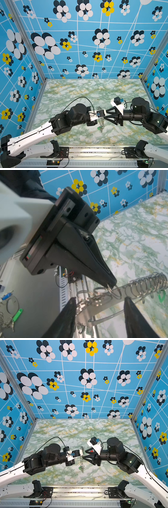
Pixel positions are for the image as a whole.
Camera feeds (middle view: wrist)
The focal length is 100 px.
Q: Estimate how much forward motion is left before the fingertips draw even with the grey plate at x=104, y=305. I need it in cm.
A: roughly 1.0 centimeters
